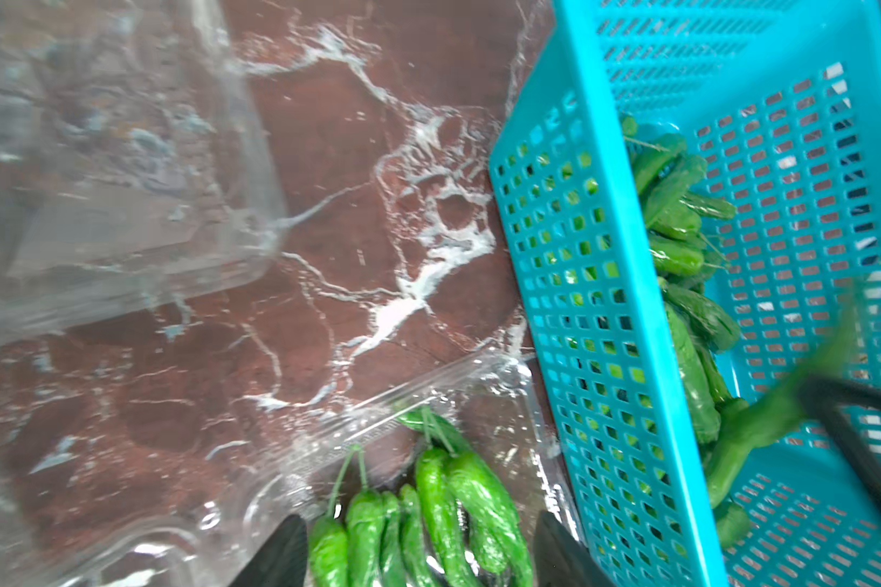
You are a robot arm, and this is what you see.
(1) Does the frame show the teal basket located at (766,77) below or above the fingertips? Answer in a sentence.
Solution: In the frame, the teal basket located at (766,77) is above the fingertips.
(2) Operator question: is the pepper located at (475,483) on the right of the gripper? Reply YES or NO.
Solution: YES
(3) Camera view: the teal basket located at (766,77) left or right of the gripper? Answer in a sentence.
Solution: To line up with the teal basket located at (766,77), the gripper must shift right.
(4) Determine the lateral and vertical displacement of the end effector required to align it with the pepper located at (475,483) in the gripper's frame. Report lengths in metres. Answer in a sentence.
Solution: Aligning the claw with the pepper located at (475,483) in the gripper's own frame takes 0.027 metres to the right and 0.055 metres down.
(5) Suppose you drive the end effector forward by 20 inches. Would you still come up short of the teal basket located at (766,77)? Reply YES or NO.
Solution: NO
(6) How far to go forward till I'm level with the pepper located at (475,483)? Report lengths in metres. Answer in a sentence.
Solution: Along the gripper's pointing direction, the pepper located at (475,483) lies ahead of the fingertips by 0.060 metres.
